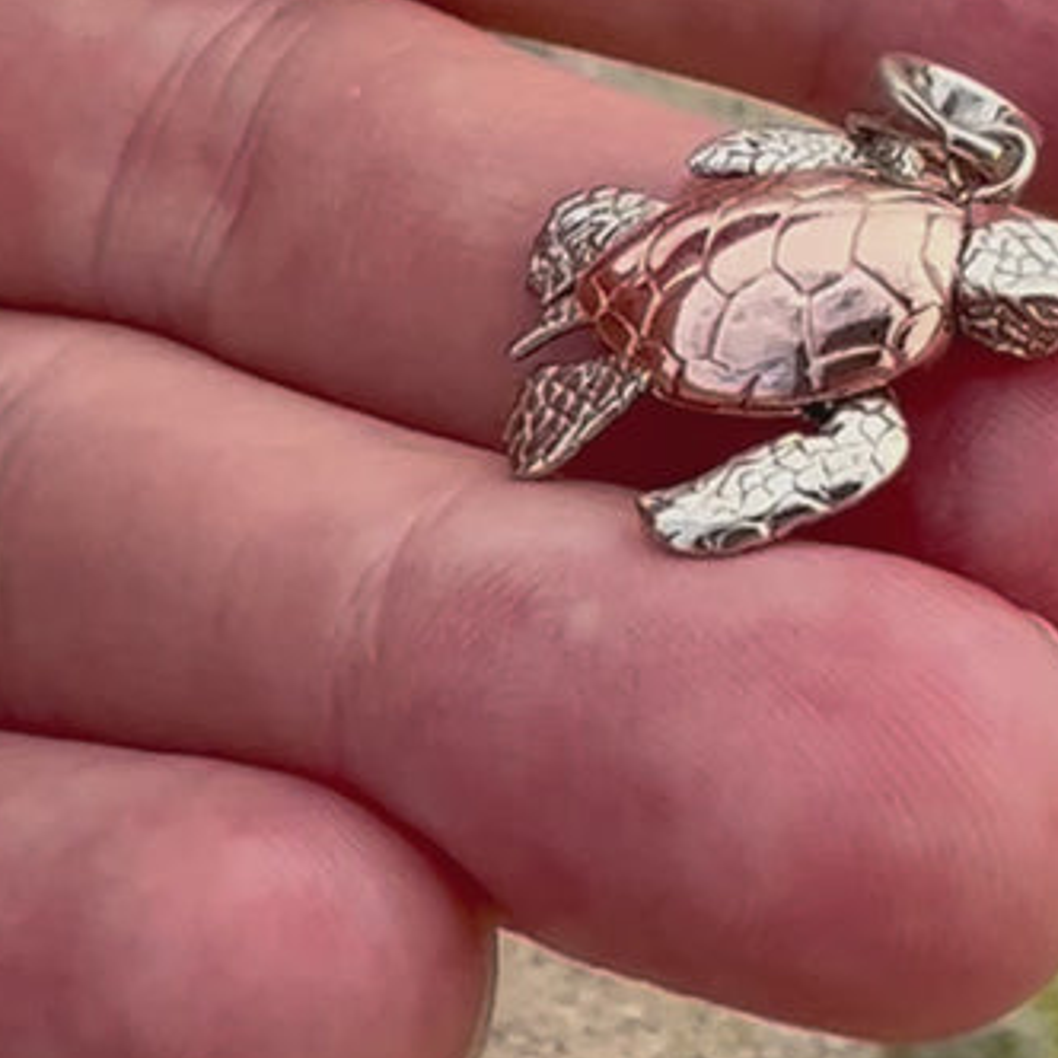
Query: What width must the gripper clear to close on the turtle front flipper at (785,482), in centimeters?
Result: About 0.4 cm.
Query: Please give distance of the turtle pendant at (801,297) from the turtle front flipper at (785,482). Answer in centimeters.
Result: approx 1.4 cm
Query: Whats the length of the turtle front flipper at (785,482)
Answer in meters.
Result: About 0.012 m.
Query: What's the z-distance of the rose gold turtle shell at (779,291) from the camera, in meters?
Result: 0.187 m from the camera.
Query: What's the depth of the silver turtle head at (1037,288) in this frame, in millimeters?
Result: Roughly 183 mm.
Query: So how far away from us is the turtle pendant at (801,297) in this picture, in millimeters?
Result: It's 187 mm away.
